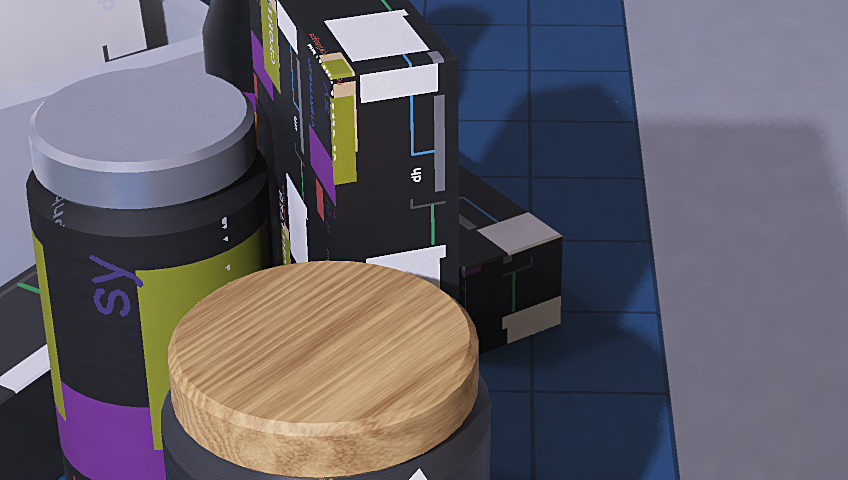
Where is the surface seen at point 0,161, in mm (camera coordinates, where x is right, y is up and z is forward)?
(-155, 29, 688)

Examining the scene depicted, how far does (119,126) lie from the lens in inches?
20.16

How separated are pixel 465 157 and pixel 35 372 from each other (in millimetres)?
264

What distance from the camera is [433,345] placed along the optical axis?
43.0 cm

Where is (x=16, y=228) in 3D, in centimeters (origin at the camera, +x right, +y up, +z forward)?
(-15.3, 0.4, 70.4)

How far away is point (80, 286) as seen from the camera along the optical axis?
51.3 cm

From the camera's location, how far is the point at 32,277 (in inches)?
25.24

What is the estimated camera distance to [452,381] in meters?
0.419

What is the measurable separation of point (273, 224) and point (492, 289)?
13.0 centimetres

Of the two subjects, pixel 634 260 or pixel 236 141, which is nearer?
pixel 236 141

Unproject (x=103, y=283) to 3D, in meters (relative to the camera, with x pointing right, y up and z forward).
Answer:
(-0.087, -0.012, 0.509)

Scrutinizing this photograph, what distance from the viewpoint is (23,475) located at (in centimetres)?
59.8

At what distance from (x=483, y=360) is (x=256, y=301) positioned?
0.233 m

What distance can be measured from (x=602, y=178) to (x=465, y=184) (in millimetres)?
102

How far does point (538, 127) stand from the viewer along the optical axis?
826mm

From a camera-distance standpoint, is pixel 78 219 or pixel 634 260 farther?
pixel 634 260

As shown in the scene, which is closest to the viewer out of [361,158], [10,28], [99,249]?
[361,158]

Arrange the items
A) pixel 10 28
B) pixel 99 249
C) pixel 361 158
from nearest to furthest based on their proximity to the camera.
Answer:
pixel 361 158 < pixel 99 249 < pixel 10 28

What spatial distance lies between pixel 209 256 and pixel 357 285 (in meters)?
0.071

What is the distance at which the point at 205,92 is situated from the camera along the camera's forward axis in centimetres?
52.9

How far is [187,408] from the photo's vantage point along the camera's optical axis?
420 mm

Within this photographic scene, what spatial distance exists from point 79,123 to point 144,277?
46 millimetres

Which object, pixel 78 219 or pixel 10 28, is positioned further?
pixel 10 28
